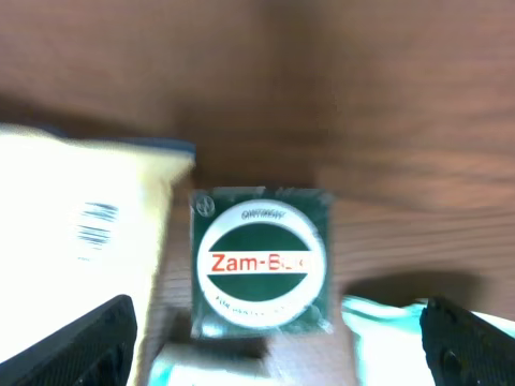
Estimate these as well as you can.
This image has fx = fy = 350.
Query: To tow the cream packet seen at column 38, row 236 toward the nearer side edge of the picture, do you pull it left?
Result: yes
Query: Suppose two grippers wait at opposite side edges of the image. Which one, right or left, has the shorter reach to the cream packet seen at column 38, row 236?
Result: left
